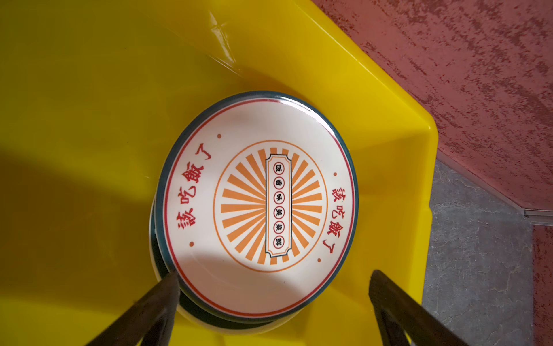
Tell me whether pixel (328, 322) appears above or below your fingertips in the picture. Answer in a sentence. In the picture, pixel (328, 322) is below the fingertips.
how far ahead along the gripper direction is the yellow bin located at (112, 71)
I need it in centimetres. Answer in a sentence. Projected onto the approach axis, the distance from the fingertips to the yellow bin located at (112, 71) comes to 11.3cm.
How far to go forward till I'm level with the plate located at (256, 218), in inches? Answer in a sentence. Projected onto the approach axis, the distance from the fingertips to the plate located at (256, 218) comes to 3.0in.
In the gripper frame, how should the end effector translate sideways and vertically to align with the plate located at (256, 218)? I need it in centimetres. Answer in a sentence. The sideways and vertical offset from the gripper's axis to the plate located at (256, 218) is 1.4cm to the left and 2.4cm down.
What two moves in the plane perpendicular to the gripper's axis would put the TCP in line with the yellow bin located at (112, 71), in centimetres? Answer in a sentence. In the gripper frame, pointing the fingers straight at the yellow bin located at (112, 71) calls for a shift of 12.8cm to the left and 8.5cm up.
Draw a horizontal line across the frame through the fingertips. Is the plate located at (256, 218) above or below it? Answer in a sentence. In the frame, the plate located at (256, 218) is above the fingertips.
